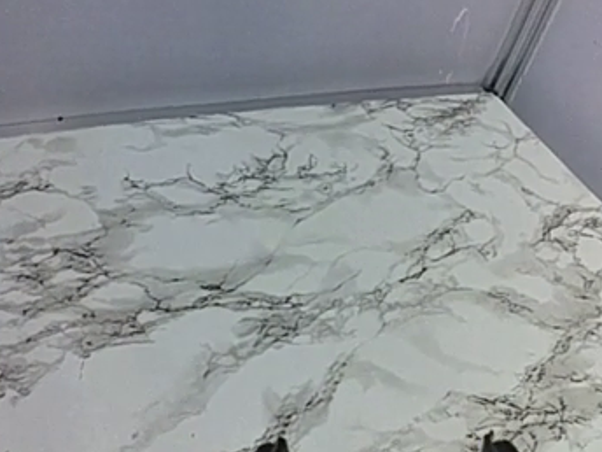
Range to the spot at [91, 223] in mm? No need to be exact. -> 424
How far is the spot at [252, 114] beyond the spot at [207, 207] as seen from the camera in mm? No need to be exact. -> 97
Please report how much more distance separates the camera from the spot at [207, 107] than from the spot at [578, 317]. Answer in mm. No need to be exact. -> 97
